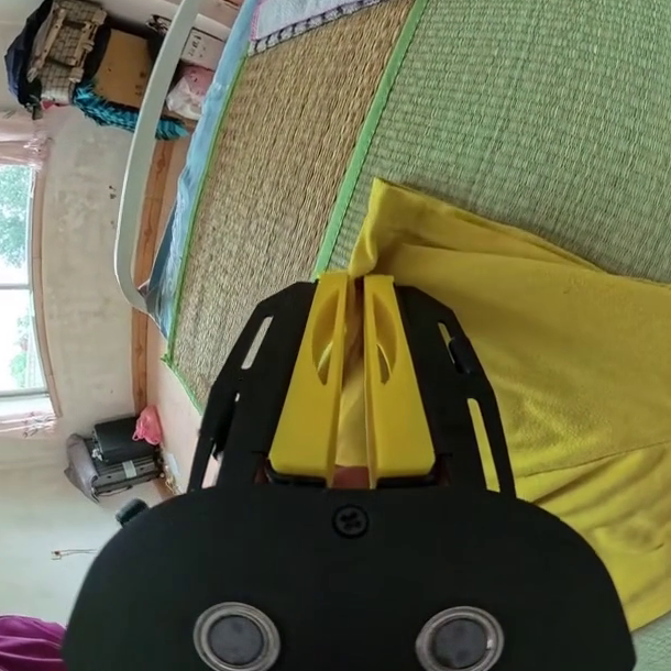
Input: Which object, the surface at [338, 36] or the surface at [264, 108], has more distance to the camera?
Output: surface at [264, 108]
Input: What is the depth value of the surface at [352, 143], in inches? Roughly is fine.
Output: 9
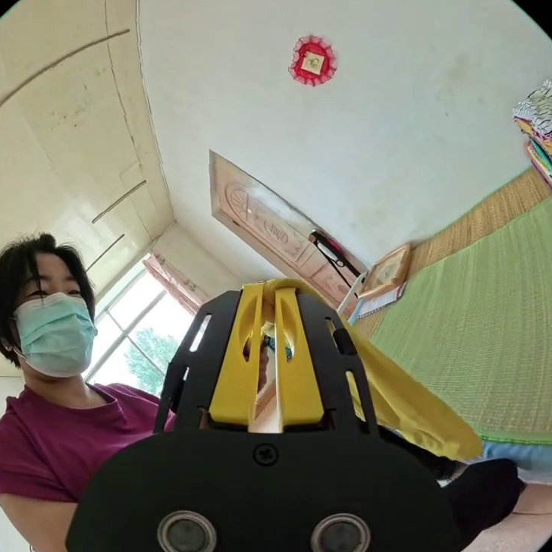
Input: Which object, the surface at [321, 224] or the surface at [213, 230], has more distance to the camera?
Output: surface at [213, 230]
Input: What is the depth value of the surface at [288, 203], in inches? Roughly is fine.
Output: 68
